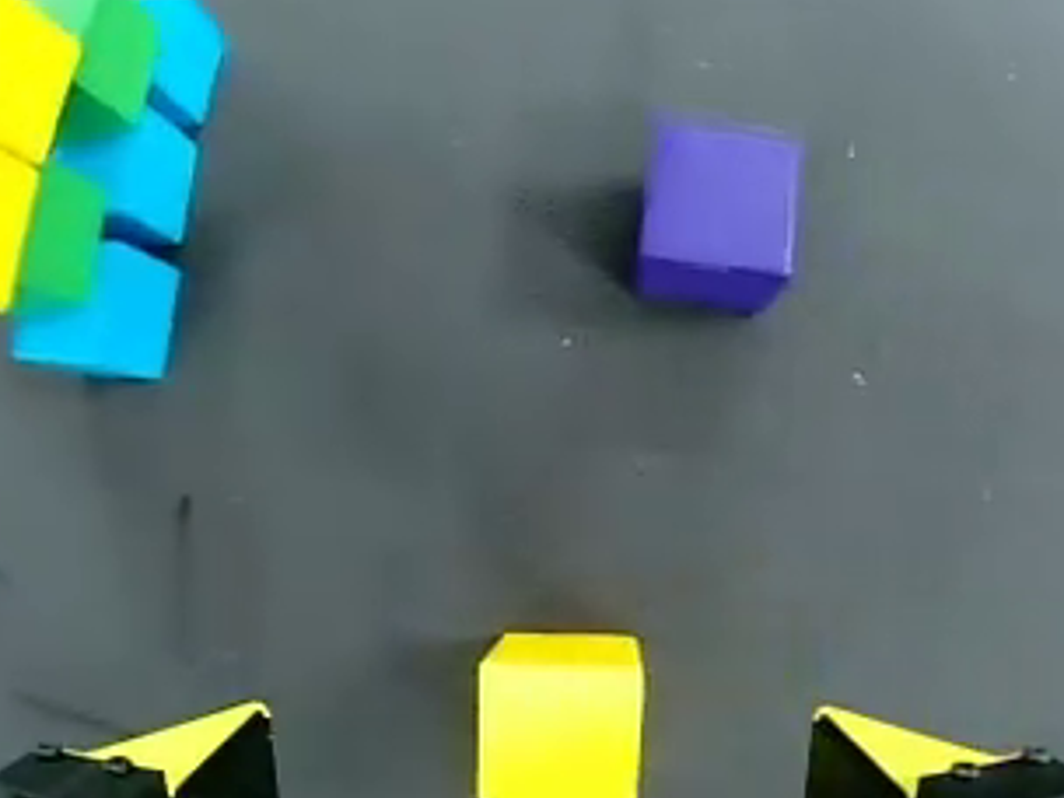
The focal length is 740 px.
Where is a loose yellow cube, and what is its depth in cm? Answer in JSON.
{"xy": [558, 722], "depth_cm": 12.7}
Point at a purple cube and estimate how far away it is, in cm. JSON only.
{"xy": [715, 215], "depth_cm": 13.2}
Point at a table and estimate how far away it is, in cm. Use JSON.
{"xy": [439, 474], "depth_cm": 16.4}
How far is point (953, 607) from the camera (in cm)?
15.0
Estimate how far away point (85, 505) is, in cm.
17.3
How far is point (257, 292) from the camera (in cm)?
17.2
